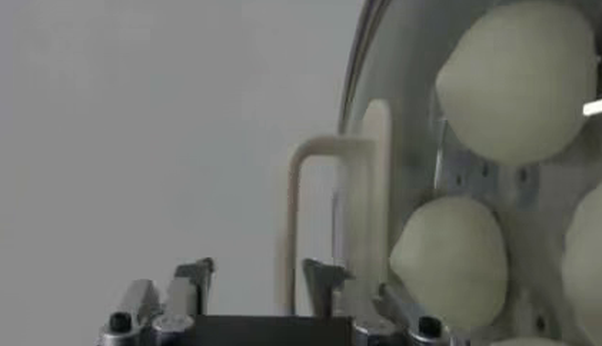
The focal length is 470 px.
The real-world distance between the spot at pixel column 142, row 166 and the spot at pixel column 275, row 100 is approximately 17 centimetres.
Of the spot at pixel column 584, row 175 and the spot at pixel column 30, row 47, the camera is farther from the spot at pixel column 30, row 47.
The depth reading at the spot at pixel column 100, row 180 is 50 centimetres.
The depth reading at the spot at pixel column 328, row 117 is 54 centimetres.
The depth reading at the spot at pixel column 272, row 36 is 55 centimetres.
